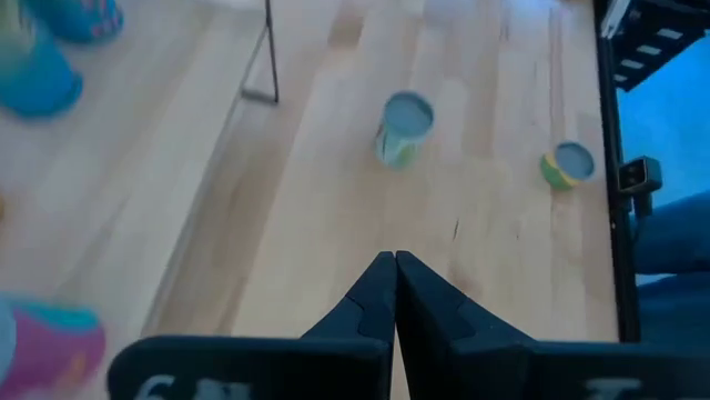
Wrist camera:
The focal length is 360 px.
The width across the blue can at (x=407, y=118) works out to 5 centimetres.
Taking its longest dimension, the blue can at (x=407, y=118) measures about 10 centimetres.
